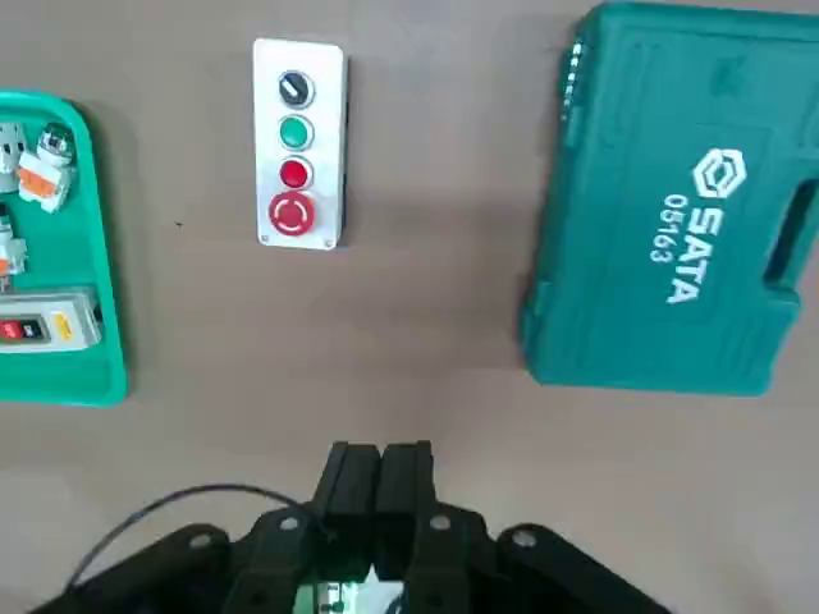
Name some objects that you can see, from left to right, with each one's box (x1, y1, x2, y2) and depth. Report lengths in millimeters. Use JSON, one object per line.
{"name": "green plastic tray", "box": [0, 91, 128, 405], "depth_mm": 520}
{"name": "green plastic toolbox", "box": [0, 91, 127, 405], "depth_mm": 508}
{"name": "white power strip", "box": [253, 38, 347, 249], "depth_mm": 391}
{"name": "green plastic toolbox", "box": [520, 4, 819, 394], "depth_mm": 438}

